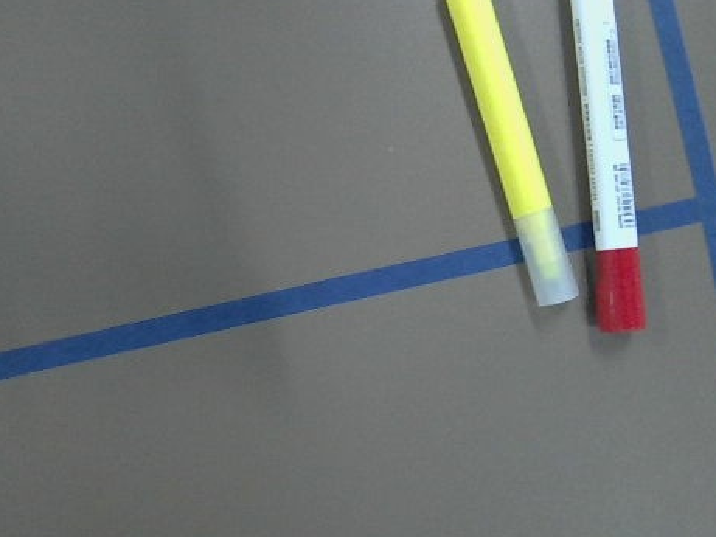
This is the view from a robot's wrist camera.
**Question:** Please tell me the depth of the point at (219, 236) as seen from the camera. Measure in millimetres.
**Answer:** About 274mm.

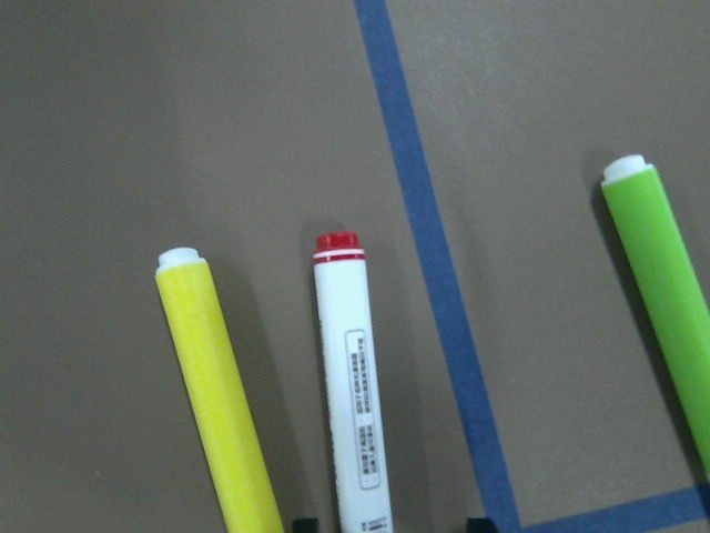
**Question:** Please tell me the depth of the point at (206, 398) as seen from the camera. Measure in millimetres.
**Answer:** About 149mm.

